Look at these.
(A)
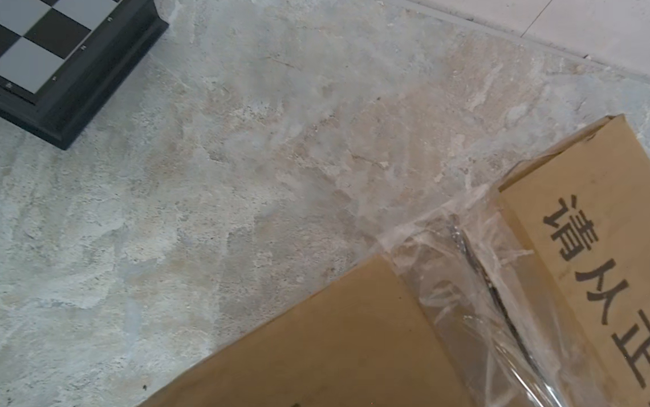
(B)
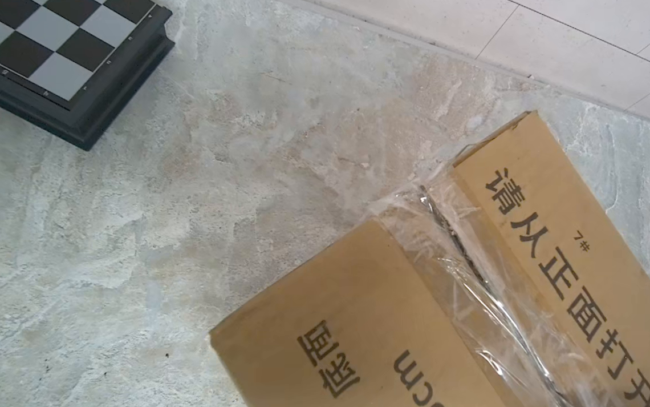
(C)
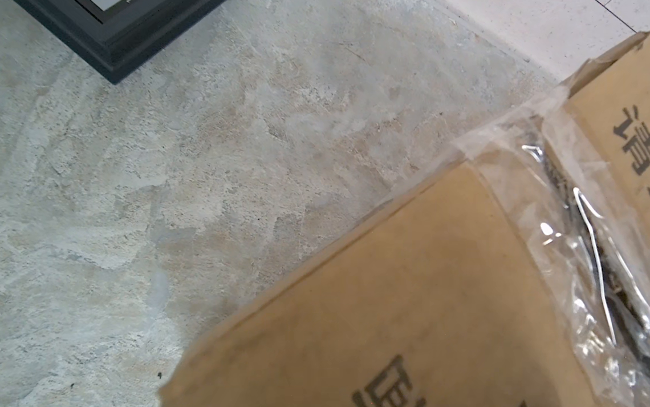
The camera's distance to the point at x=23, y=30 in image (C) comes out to twenty-five centimetres.
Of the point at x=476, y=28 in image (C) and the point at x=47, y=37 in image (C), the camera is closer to the point at x=47, y=37 in image (C).
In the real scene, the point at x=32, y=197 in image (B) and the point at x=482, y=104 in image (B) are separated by forty-six centimetres, point to point.
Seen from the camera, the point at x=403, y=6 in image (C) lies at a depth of thirty-six centimetres.
